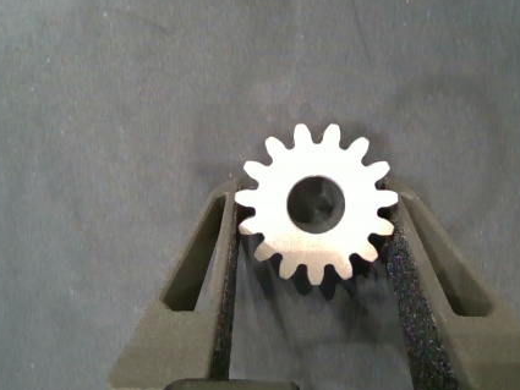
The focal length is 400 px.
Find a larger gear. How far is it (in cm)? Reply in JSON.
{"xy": [316, 248], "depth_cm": 10.7}
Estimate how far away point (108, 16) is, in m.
0.123
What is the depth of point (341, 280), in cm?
12.9
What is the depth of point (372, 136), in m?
0.125
